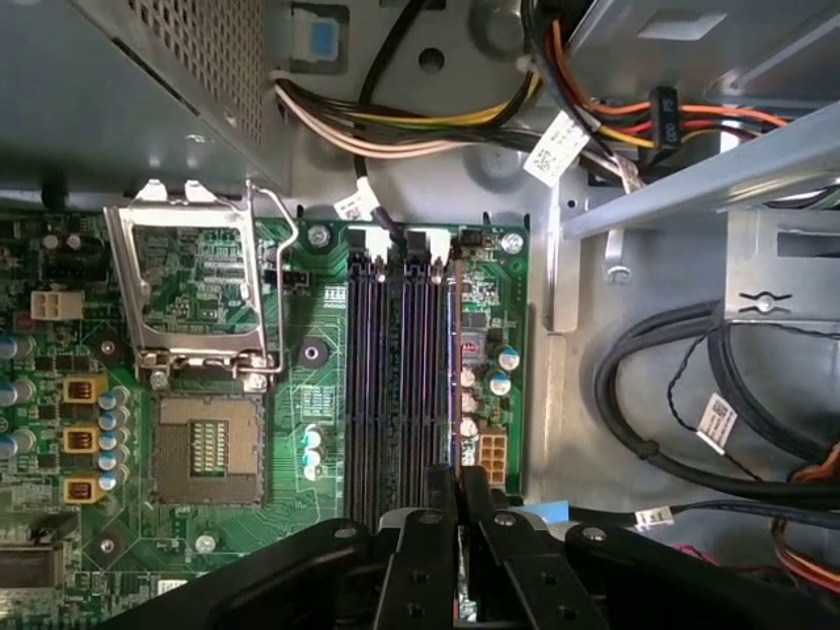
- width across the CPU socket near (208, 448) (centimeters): 4.1
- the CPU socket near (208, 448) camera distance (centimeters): 19.3
